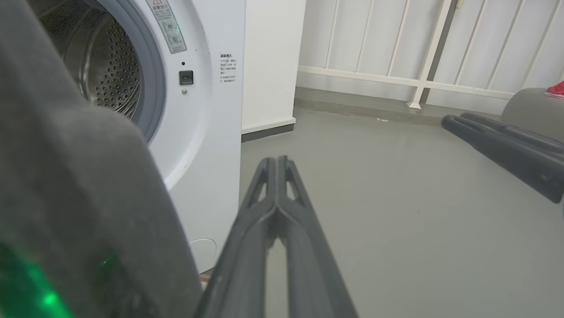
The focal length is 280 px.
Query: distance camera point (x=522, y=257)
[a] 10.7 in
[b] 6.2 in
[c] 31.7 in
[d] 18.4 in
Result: c
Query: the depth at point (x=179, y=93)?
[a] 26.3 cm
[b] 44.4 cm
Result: b
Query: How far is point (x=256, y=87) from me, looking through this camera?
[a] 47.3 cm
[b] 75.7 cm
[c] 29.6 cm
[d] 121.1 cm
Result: d
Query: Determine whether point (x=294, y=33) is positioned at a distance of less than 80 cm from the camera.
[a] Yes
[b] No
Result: b
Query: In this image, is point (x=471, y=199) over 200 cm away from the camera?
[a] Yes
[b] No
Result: b
